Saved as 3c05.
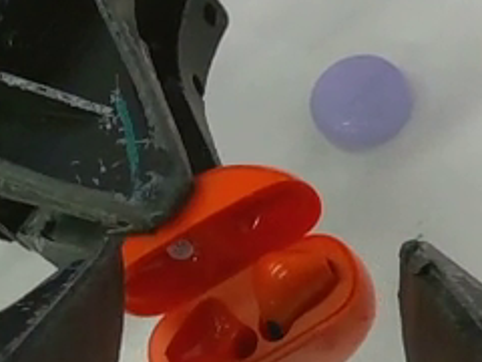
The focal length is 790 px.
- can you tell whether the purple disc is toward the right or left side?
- Right.
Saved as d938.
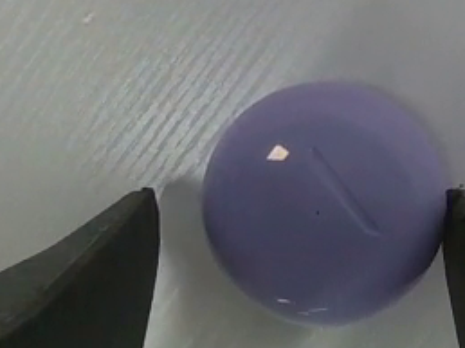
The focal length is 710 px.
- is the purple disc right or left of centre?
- Right.
